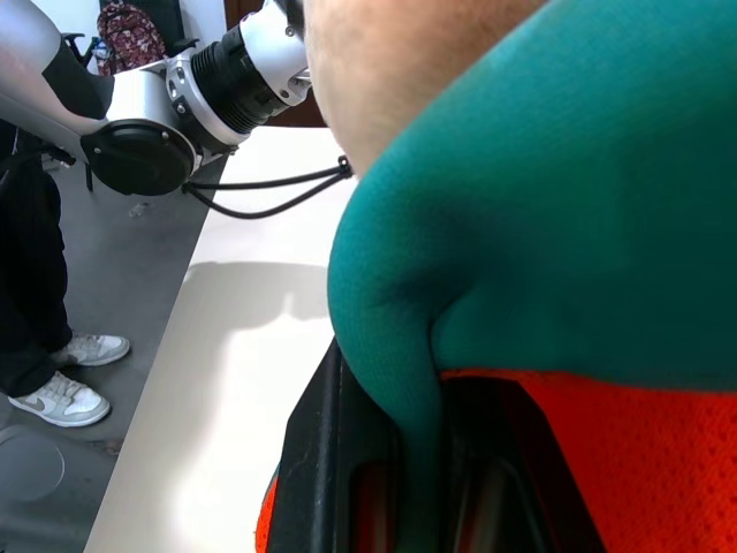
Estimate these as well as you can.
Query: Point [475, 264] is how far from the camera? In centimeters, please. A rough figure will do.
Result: 6 cm.
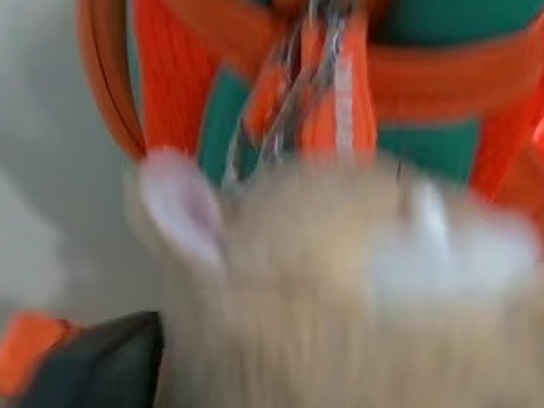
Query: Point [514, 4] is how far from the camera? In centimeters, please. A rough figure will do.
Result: 10 cm.
